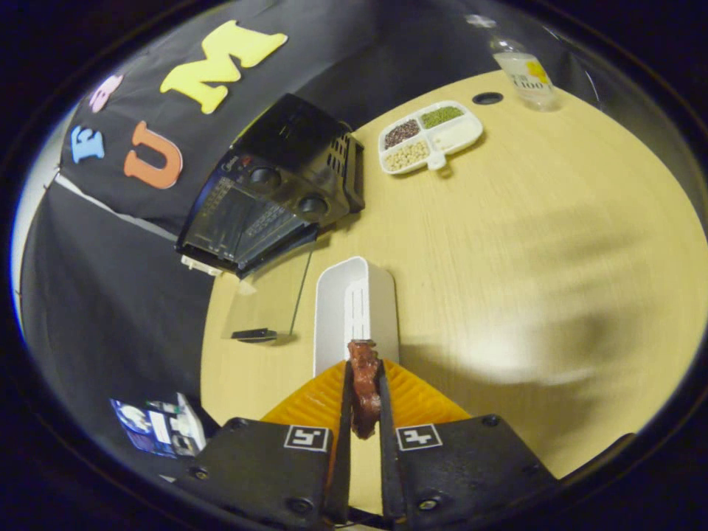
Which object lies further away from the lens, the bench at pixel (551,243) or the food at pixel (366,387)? I'd go with the bench.
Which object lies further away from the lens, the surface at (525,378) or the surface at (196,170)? I'd go with the surface at (196,170).
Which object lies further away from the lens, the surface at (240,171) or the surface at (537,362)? I'd go with the surface at (240,171).
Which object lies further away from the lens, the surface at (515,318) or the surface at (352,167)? I'd go with the surface at (352,167).
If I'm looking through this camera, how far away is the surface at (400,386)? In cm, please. Approximately 11 centimeters.
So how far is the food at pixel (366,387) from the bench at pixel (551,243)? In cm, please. About 19 centimeters.
